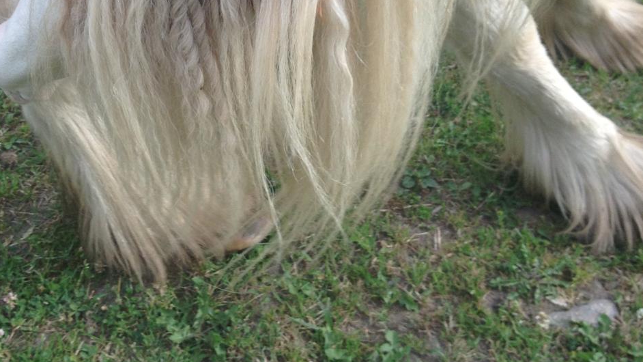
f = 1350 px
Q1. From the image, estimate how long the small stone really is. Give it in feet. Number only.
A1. 0.3

